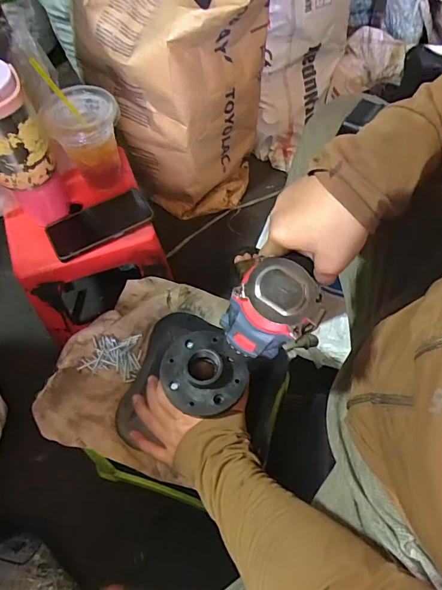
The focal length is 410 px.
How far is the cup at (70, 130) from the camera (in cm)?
64.5
